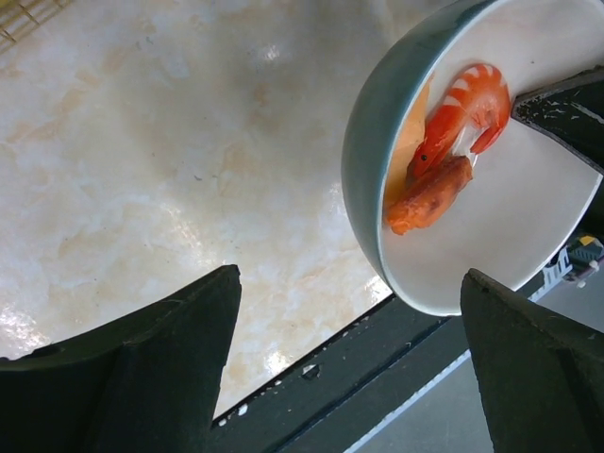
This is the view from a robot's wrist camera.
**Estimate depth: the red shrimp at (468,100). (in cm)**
21.0

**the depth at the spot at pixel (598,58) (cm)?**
18.0

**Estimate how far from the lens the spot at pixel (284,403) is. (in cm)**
36.0

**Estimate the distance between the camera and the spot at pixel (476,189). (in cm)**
24.5

